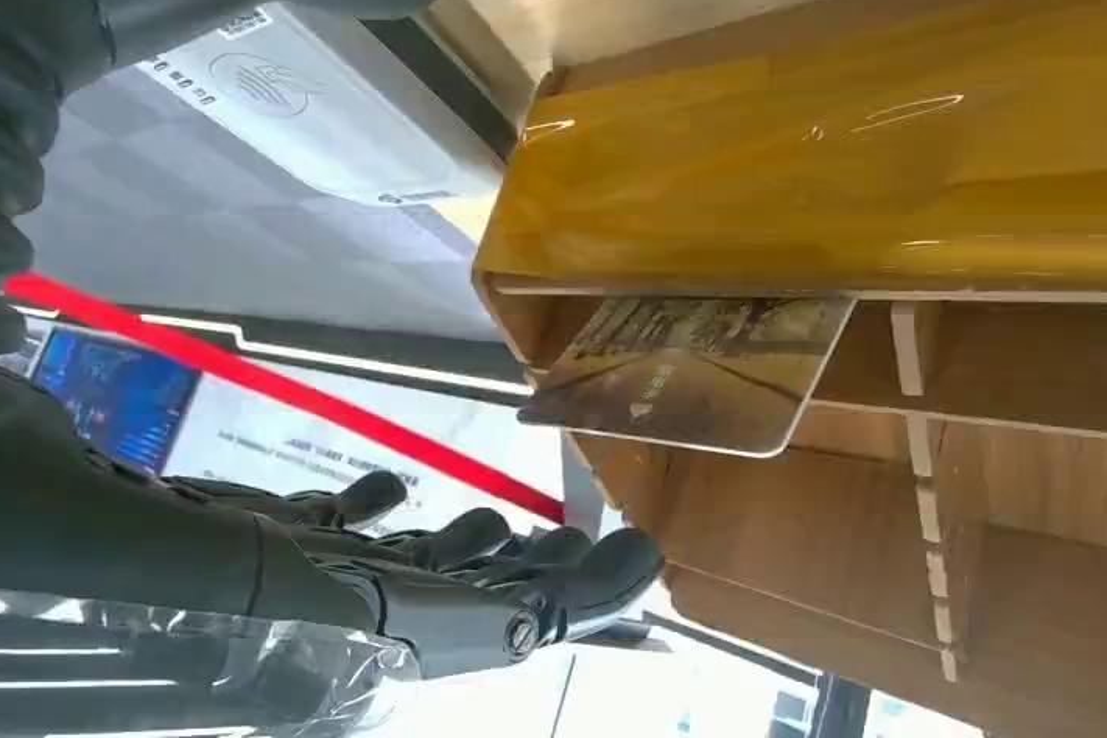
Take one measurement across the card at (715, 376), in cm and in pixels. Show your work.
Actual size ~ 5.5 cm
Edges: (539, 376), (819, 376)
Size in the image = 819 - 539 = 280 px
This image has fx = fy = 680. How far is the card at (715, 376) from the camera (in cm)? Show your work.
Depth = focal length * actual size / size in the image = 680 * 5.5 / 280 = 13.4 cm
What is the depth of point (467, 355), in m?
3.820
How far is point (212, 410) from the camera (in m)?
5.181
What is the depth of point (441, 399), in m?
3.964
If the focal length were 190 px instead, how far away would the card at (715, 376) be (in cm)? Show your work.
Depth = focal length * actual size / size in the image = 190 * 5.5 / 280 = 3.7 cm
